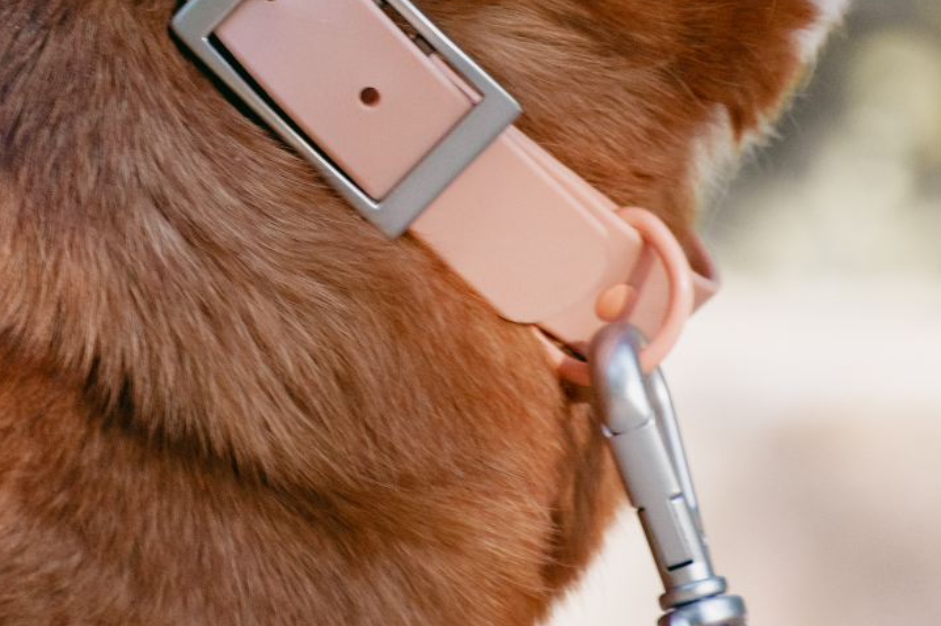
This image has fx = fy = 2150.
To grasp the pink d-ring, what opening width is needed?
It's about 26 mm across.

